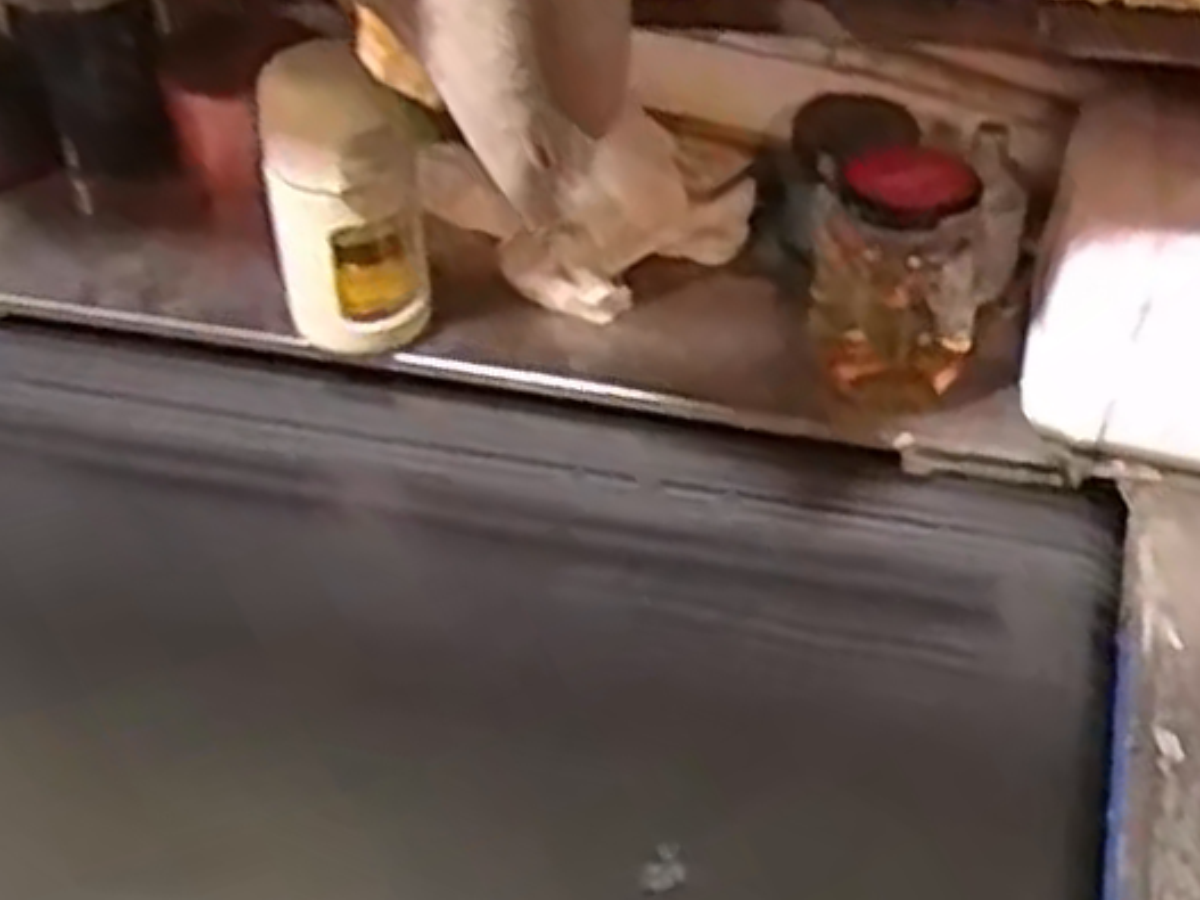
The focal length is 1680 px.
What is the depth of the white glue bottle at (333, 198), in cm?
84.8
